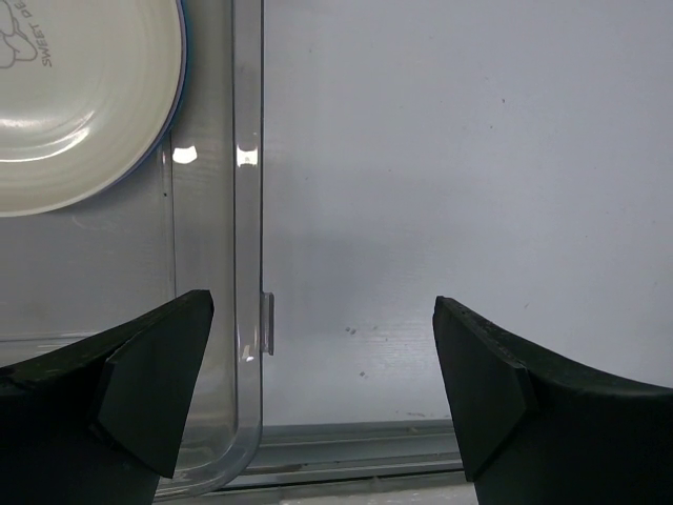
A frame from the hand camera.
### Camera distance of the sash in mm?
I can't tell, because I don't see any sash.

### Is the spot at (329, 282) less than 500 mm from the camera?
Yep.

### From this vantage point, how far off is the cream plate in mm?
259 mm, roughly.

